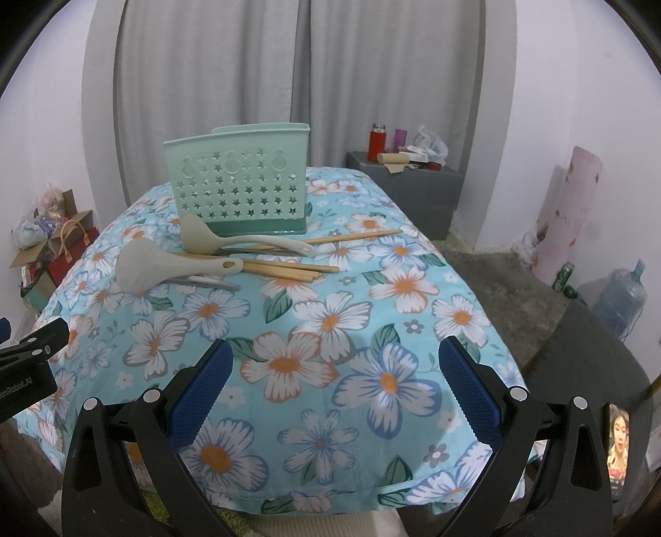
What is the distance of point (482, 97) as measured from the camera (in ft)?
3.327

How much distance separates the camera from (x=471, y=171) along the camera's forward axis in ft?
4.171

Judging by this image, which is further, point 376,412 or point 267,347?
point 267,347

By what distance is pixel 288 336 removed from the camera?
209mm

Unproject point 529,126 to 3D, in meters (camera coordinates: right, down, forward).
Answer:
(1.022, -0.774, 0.881)

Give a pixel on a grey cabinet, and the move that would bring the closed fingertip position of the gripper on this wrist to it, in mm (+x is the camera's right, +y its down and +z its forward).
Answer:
(405,186), offset (341, -468, 1056)

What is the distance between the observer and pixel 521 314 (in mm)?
968

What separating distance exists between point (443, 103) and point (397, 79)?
32.4 centimetres

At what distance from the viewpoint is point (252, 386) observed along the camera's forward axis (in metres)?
0.167

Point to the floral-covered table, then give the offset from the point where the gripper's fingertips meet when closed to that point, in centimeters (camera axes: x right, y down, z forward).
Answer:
(330, 322), offset (-0.7, 0.8, 9.6)

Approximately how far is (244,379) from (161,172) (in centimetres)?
149.2

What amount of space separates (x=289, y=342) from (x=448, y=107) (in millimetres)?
1621

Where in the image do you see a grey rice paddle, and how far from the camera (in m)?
(165,269), 0.244 m

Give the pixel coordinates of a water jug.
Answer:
(620,298)

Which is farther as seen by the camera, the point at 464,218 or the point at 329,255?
the point at 464,218

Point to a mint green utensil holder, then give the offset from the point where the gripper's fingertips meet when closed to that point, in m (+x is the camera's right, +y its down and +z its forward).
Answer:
(239, 186), offset (-0.124, -0.146, 0.164)

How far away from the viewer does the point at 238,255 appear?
296 millimetres

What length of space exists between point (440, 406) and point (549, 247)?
4.981 feet

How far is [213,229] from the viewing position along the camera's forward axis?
1.061 ft

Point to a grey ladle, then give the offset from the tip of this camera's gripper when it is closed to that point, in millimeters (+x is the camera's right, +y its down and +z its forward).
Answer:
(231,242), offset (-128, -73, 159)

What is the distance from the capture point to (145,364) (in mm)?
161

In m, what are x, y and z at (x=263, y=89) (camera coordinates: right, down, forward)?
(-0.348, -0.868, 0.934)

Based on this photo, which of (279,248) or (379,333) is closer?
(379,333)
